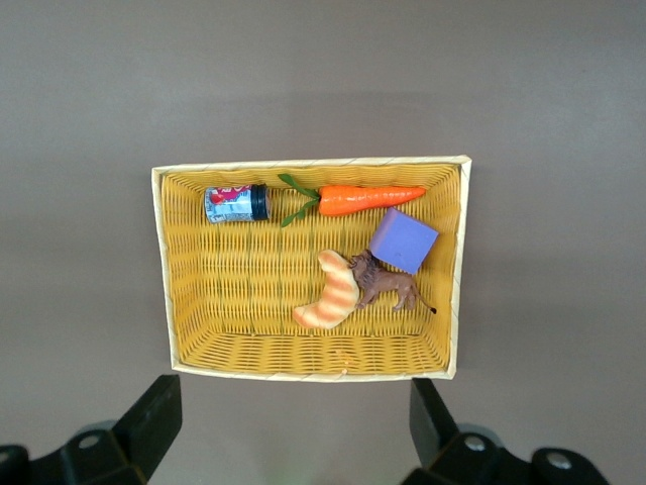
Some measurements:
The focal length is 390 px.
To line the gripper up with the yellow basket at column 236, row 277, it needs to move 11.4 cm to the left.
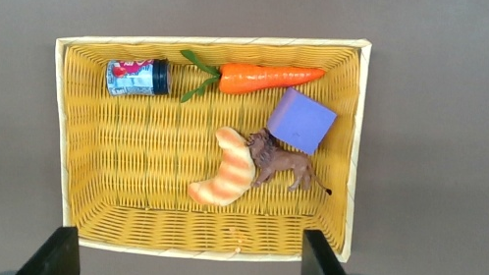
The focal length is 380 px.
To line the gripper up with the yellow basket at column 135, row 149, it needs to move 10.8 cm to the left.
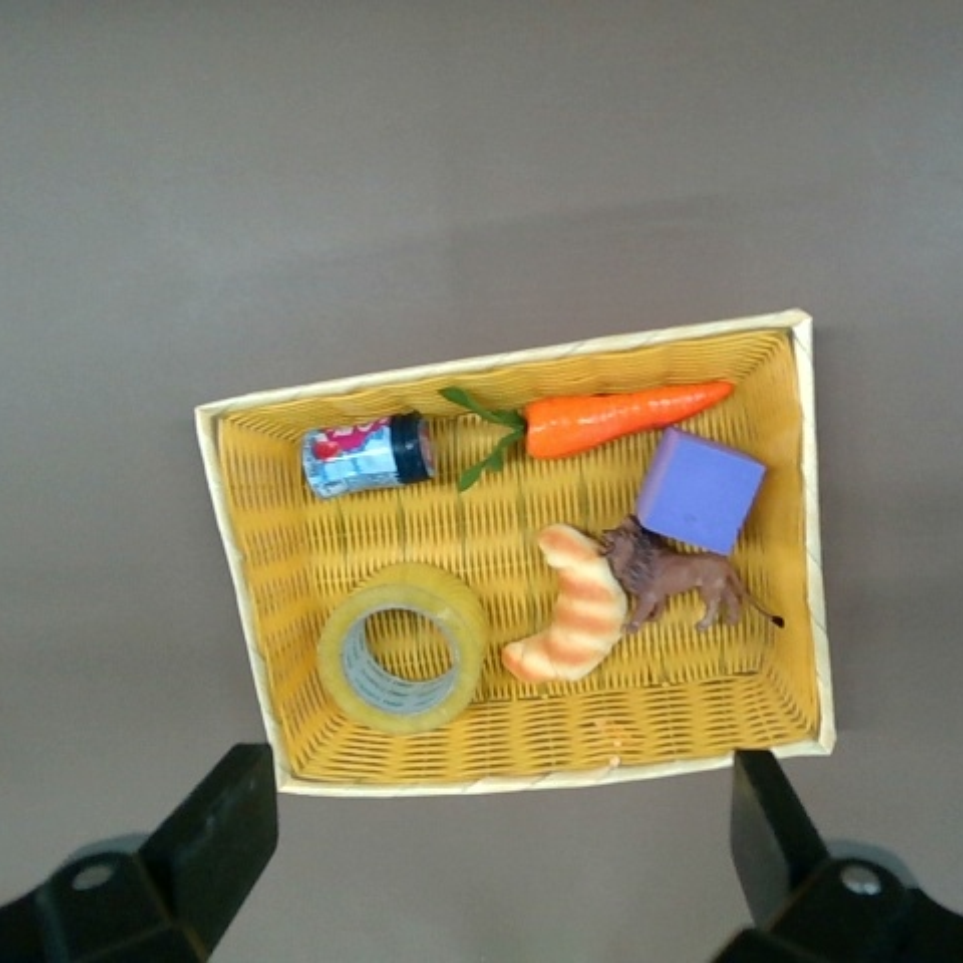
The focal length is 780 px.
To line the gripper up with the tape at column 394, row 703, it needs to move 10.6 cm to the left.
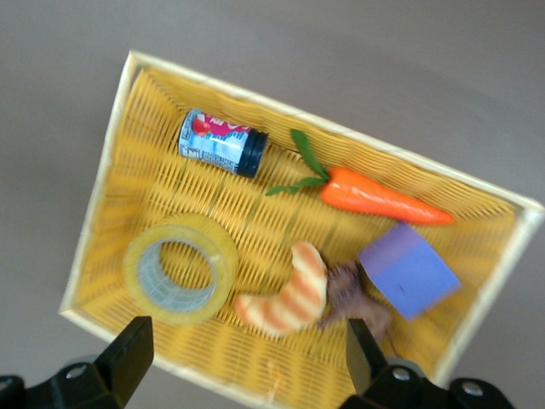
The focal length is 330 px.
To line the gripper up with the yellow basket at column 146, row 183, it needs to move 12.9 cm to the left.
